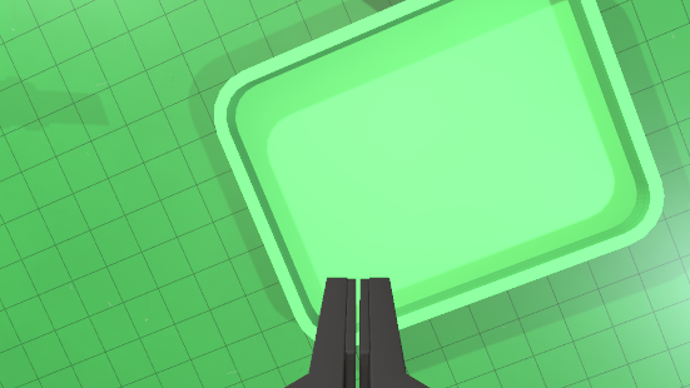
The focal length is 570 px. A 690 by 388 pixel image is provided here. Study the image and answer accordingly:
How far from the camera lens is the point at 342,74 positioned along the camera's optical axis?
0.284 metres

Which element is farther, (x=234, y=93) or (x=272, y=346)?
(x=272, y=346)

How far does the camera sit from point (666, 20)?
0.269 m

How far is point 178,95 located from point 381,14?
0.113 m

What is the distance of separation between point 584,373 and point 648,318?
1.70 inches

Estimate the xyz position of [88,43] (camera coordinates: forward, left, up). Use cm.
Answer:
(29.8, 13.3, 7.9)

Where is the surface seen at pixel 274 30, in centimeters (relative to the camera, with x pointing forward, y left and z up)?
(28.8, 3.6, 8.3)

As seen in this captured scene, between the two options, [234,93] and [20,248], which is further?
[20,248]

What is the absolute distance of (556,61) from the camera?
0.273 m

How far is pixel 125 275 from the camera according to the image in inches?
12.24

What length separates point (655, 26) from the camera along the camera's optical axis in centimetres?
26.9

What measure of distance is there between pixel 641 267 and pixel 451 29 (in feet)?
0.505

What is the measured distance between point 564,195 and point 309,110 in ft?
0.442

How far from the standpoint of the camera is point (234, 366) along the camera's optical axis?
31.1 centimetres

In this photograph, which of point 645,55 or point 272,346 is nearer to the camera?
point 645,55

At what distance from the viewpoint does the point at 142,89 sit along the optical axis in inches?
11.74

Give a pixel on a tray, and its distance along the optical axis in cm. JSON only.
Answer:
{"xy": [443, 145], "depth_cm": 28.3}

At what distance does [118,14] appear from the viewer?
0.295m
